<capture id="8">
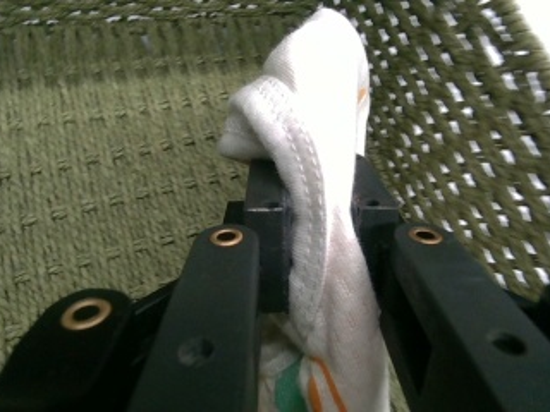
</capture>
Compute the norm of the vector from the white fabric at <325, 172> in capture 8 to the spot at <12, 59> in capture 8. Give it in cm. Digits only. 20.2
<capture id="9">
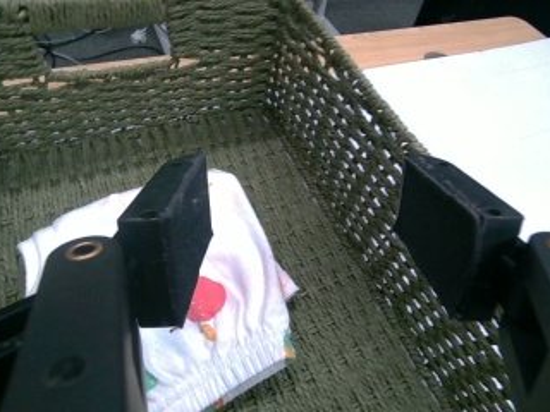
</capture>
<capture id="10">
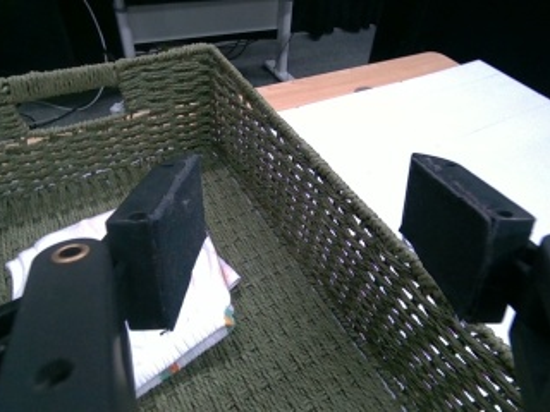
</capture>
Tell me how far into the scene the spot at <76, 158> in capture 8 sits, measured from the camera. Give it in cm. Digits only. 19.3
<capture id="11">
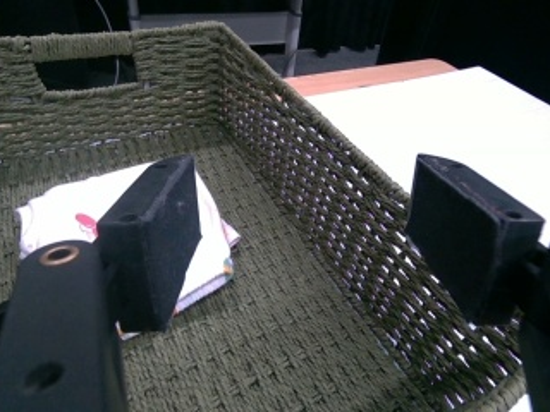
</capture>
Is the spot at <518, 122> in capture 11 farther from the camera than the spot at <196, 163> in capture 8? yes
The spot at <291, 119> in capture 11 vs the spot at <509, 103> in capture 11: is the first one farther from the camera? no
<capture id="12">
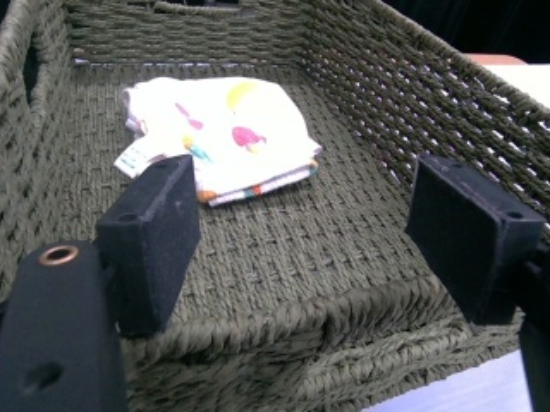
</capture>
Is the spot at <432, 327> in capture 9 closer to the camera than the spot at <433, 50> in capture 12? yes
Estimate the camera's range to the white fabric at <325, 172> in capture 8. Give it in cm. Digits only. 9.1
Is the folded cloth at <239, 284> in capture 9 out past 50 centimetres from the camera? no
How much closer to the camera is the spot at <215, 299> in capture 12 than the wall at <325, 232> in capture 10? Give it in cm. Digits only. 5.4
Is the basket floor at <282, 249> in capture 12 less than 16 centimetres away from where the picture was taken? no
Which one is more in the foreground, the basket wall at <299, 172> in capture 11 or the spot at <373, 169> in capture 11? spot at <373, 169> in capture 11
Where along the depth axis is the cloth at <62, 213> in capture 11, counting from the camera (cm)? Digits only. 28.3
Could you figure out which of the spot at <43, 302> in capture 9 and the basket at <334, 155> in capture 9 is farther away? basket at <334, 155> in capture 9
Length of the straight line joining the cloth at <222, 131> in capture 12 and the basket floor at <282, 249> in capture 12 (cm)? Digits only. 11.6
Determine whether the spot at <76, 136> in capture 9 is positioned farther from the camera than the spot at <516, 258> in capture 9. yes
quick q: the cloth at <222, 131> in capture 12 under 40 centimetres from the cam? yes
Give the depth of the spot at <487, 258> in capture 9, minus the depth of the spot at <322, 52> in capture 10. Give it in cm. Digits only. -217.1
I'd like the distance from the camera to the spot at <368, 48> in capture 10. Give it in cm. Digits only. 235.1
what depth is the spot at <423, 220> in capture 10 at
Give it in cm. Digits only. 10.1
